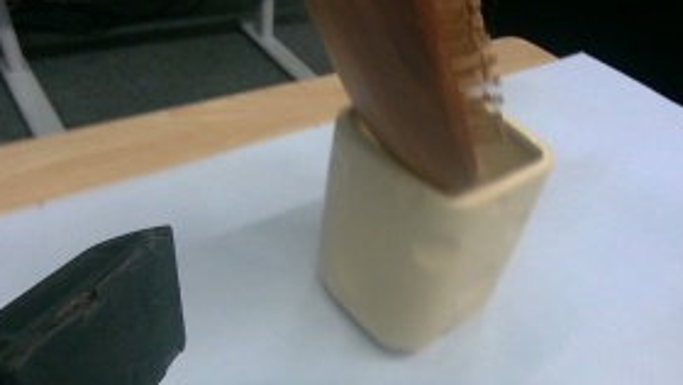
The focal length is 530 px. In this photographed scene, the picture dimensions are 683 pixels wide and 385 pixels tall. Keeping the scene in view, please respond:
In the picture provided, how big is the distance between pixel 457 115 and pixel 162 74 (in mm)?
1612

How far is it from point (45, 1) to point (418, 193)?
204.4 centimetres

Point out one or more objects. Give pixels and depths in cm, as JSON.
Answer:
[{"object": "cup", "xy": [425, 249], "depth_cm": 22.2}]

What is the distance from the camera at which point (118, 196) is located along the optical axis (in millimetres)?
348

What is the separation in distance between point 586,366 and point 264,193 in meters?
0.230

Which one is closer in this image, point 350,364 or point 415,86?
point 415,86

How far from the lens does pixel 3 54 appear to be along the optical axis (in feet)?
4.878

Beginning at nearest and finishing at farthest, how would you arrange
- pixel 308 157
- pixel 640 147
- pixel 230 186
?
pixel 230 186
pixel 308 157
pixel 640 147

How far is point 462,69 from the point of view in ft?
0.523

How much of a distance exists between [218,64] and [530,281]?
154.5 cm

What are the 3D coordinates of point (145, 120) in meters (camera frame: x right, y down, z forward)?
(-0.156, -0.057, 0.447)

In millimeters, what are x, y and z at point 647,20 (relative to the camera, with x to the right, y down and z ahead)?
(611, -344, 1023)

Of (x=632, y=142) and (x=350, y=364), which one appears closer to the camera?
(x=350, y=364)

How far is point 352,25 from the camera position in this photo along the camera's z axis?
0.544 feet

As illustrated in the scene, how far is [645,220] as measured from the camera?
39.5cm

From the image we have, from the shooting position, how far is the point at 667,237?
38.2 centimetres

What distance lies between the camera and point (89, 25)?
5.936 feet

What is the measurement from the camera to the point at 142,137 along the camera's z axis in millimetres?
421
